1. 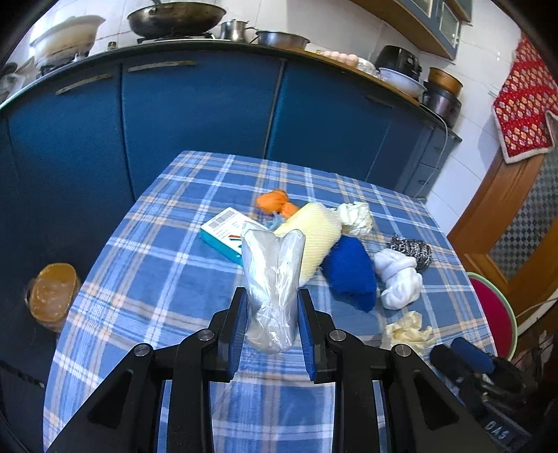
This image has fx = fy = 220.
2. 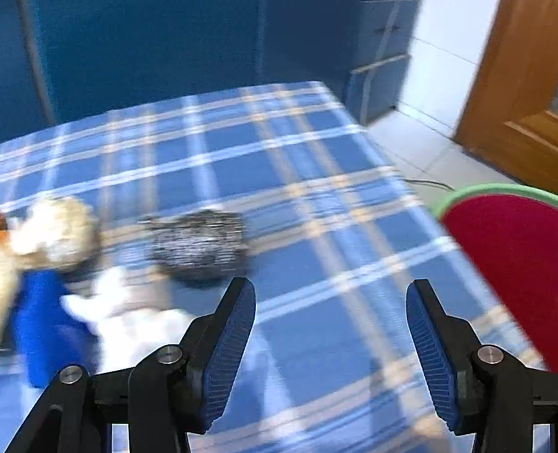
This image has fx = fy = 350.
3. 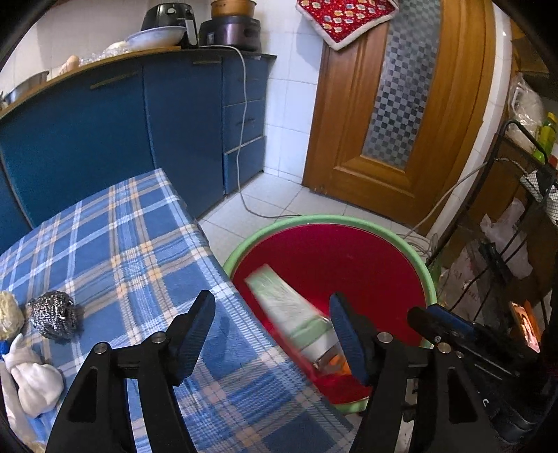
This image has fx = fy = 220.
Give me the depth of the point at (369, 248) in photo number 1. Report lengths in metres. about 0.277 meters
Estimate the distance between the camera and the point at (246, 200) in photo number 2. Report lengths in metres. about 0.272 meters
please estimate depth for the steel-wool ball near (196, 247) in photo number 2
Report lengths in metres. about 0.201 meters
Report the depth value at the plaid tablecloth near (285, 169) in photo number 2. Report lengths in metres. about 0.296 meters
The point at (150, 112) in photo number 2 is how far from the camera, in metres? about 0.352 meters
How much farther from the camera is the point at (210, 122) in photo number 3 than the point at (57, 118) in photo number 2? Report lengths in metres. 0.290 meters
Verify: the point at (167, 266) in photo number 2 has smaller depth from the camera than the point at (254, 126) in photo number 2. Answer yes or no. yes
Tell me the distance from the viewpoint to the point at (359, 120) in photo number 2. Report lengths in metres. about 1.239 meters
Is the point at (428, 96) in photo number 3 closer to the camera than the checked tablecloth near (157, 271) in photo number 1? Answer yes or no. no
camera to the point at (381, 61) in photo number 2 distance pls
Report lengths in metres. about 1.112 meters
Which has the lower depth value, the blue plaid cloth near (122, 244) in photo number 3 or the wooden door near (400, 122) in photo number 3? the blue plaid cloth
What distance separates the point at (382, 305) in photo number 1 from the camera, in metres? about 0.212 meters
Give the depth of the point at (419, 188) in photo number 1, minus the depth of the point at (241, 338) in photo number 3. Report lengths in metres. 0.937 meters
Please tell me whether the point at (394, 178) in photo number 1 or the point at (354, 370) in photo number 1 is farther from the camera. the point at (394, 178) in photo number 1
